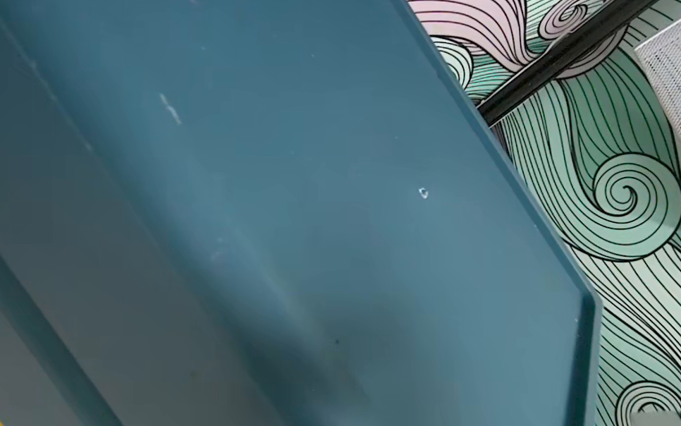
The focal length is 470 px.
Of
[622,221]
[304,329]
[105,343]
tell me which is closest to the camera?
[304,329]

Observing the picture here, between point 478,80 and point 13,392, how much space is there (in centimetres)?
67.7

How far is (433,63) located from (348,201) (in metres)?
0.135

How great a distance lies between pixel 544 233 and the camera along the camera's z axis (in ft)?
0.794

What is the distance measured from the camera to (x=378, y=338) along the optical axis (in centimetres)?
12.0

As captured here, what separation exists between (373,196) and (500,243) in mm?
81

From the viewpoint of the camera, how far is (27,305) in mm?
147

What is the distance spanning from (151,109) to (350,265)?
59 mm

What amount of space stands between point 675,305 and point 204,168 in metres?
0.730

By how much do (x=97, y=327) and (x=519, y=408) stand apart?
127 mm

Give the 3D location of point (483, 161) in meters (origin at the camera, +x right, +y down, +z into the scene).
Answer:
(0.072, -0.023, 0.229)

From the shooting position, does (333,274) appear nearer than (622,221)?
Yes

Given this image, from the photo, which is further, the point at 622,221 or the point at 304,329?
the point at 622,221

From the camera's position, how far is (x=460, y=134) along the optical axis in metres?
0.225

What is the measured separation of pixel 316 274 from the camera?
11.7cm

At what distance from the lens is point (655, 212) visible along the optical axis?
2.079 feet

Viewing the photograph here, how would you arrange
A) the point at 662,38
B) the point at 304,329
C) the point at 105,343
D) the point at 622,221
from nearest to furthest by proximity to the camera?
the point at 304,329
the point at 105,343
the point at 662,38
the point at 622,221

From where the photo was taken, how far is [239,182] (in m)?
0.115

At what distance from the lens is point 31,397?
6.24 inches

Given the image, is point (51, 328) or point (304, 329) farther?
point (51, 328)

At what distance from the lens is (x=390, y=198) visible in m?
0.157

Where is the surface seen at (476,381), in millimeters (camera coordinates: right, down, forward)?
(43, 49, 141)

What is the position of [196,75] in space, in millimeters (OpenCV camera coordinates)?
(-35, -32, 122)
